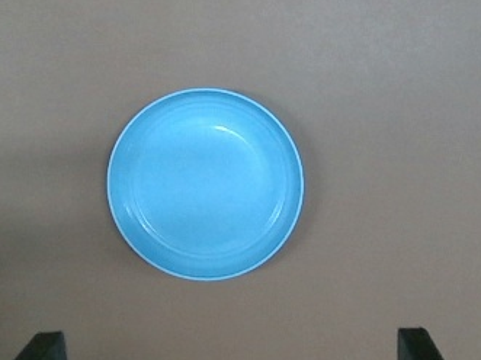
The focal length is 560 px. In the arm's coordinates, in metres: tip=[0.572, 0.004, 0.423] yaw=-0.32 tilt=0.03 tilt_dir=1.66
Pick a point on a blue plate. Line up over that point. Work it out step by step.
Blue plate: at (204, 182)
Going straight down, the gripper lands at: (261, 155)
Gap right in the picture ≈ -0.059 m
Gap up in the picture ≈ -0.027 m
Picture right, in the arm's axes = (cos(yaw), sin(yaw)) = (cos(-0.32), sin(-0.32)) = (0.949, -0.315)
Picture up, in the arm's axes = (-sin(yaw), cos(yaw)) = (0.315, 0.949)
Move = gap right × picture right + gap up × picture up = -0.059 × (0.949, -0.315) + (-0.027) × (0.315, 0.949) = (-0.064, -0.007) m
Target = tip + move = (0.572, 0.004) + (-0.064, -0.007) = (0.508, -0.003) m
Distance to move = √((-0.064)² + (-0.007)²) = 0.064 m
Already lined up (within 0.02 m)? 0.064 ≥ 0.02, so no
